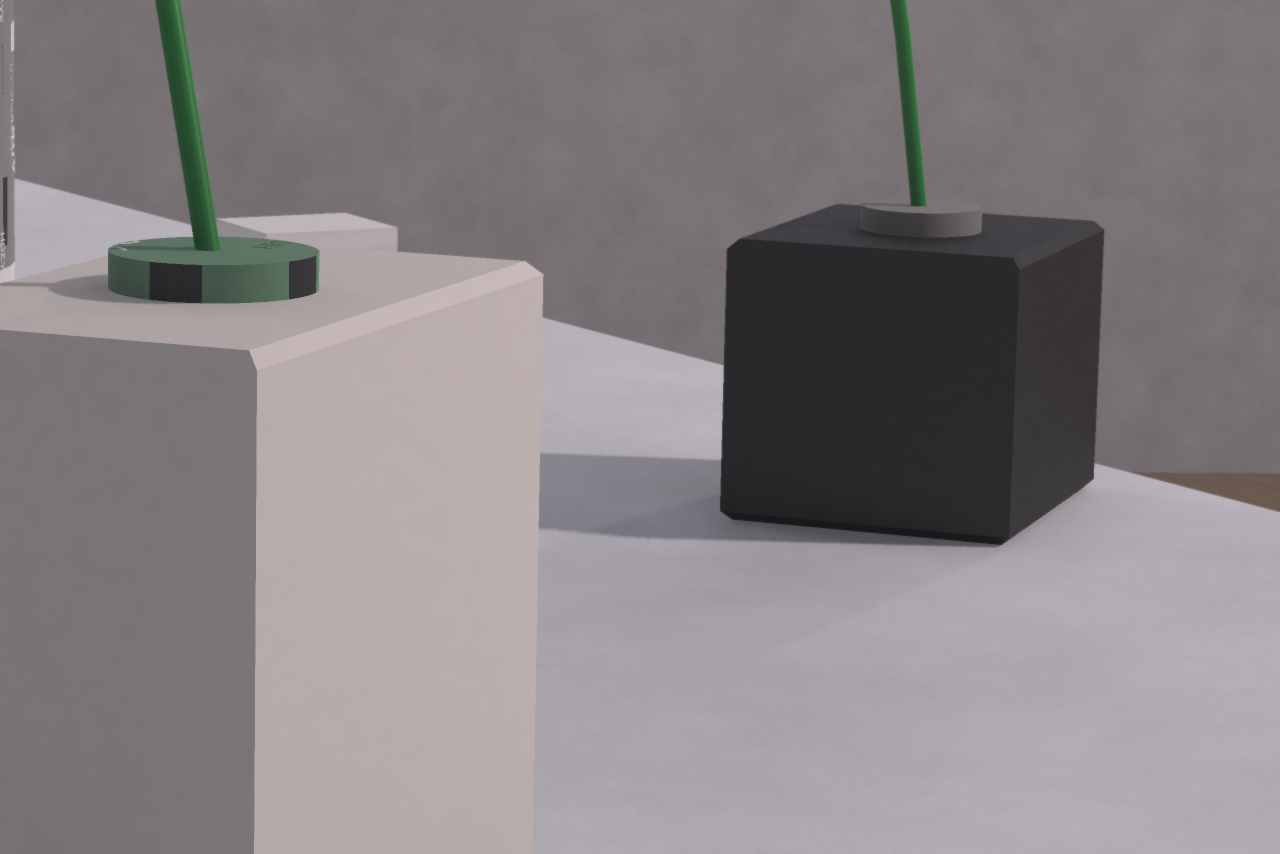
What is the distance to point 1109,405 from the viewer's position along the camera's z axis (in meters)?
4.576

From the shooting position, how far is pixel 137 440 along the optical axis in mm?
494

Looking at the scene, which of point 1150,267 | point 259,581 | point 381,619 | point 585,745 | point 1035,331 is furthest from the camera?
point 1150,267

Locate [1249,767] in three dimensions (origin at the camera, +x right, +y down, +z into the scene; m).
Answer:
(0.098, 0.055, 0.656)

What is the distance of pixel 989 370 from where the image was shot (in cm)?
81.8

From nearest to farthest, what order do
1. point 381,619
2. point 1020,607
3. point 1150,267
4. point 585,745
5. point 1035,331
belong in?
point 381,619 < point 585,745 < point 1020,607 < point 1035,331 < point 1150,267

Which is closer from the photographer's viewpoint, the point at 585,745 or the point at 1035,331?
the point at 585,745

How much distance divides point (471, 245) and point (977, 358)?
367.4 centimetres

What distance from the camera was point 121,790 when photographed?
503 mm

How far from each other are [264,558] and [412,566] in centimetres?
4.7

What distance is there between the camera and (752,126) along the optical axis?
4.484m

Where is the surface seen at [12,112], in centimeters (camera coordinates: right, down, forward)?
(-13.9, -7.0, 90.3)

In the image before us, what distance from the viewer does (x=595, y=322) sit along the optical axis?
450.7cm

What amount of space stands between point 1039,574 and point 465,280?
0.272m

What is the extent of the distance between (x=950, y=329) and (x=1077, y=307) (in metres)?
0.051

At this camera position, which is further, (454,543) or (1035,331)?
(1035,331)

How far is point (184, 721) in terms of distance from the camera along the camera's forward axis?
1.634 ft

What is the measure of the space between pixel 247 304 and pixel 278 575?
0.044 metres

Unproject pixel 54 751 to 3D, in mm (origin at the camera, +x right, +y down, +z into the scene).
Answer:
(-73, 40, 505)

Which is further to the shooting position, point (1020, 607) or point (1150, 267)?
point (1150, 267)

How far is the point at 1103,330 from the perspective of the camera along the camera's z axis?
4.560m

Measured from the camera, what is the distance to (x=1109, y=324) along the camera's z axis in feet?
14.958

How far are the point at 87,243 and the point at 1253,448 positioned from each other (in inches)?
136.57
